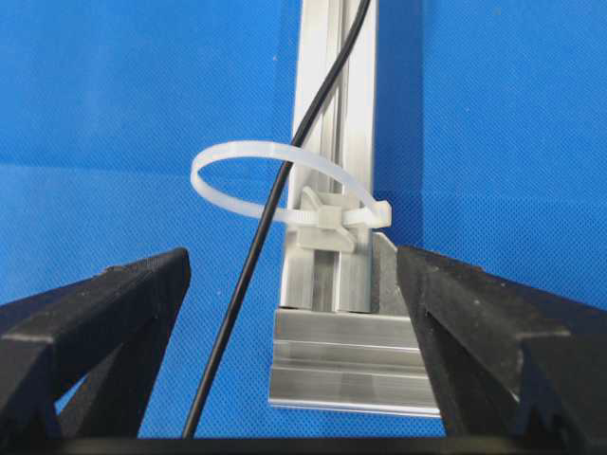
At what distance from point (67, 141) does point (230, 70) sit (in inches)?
2.98

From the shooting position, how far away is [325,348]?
7.92 inches

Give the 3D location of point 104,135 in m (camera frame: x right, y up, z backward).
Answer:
(-0.082, 0.043, -0.260)

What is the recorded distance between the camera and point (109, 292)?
0.10m

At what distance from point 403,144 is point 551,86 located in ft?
0.23

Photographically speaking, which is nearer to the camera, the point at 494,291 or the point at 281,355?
the point at 494,291

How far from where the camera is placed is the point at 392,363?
0.658 ft

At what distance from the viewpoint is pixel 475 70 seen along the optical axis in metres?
0.27

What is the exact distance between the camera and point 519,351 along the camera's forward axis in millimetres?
85

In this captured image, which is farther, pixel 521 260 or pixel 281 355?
pixel 521 260

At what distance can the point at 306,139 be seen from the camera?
0.749 feet

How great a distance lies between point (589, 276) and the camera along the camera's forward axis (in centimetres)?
23.7

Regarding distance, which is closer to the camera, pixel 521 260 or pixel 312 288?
pixel 312 288

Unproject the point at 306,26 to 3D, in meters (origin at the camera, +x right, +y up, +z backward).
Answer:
(0.003, 0.084, -0.246)

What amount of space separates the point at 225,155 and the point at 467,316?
0.291ft

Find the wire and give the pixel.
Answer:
(273, 201)

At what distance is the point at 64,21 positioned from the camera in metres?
0.28

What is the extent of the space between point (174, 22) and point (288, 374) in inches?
6.75
